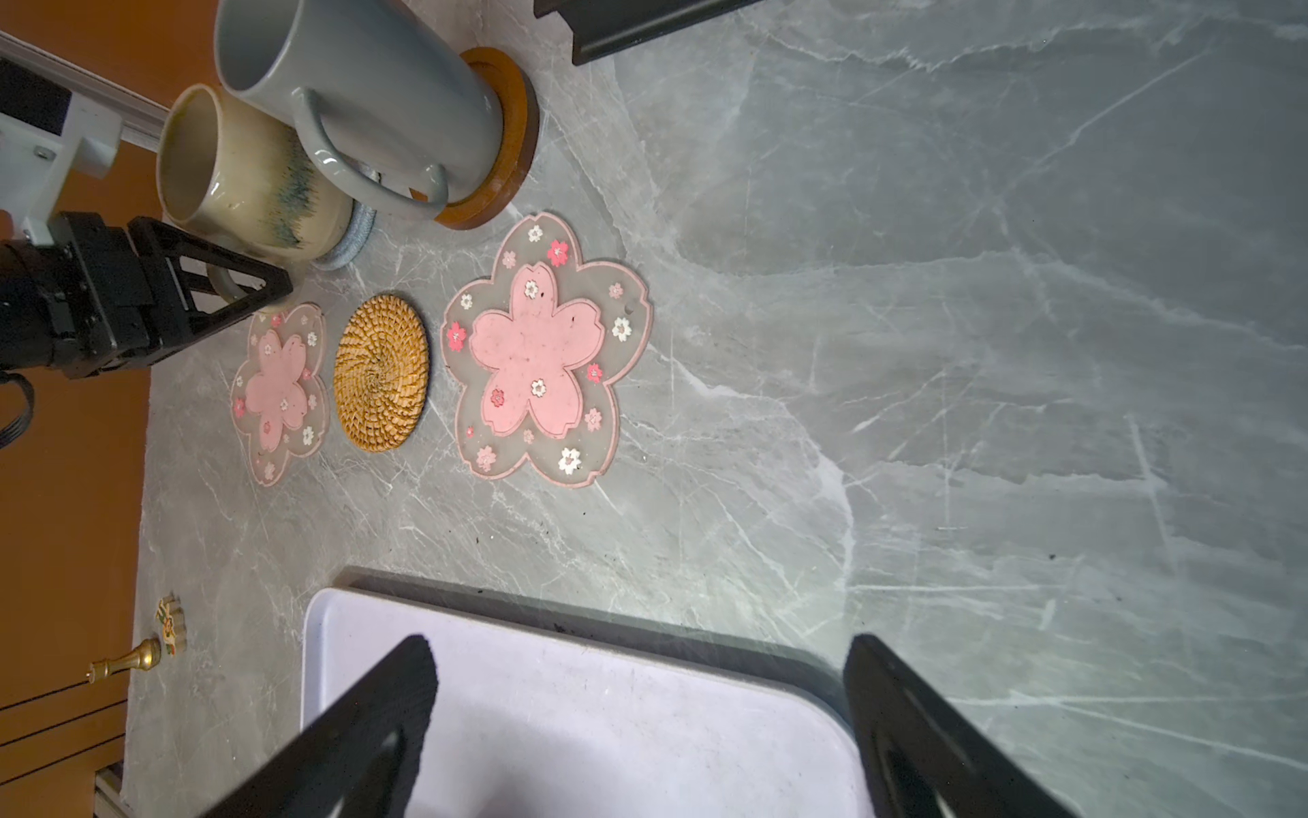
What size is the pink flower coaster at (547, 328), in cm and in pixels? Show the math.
Physical size ~ 14.2 cm
Edges: (502, 476), (572, 234)
Apparent size = sqrt((572 - 502)**2 + (476 - 234)**2) = 252 px
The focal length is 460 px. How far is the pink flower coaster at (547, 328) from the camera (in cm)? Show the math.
Depth = focal length * physical size / apparent size = 460 * 14.2 / 252 = 25.9 cm
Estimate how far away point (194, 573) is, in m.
0.46
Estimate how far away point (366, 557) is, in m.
0.34
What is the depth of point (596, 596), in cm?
24.9
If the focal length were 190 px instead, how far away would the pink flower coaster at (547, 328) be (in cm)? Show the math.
Depth = focal length * physical size / apparent size = 190 * 14.2 / 252 = 10.7 cm
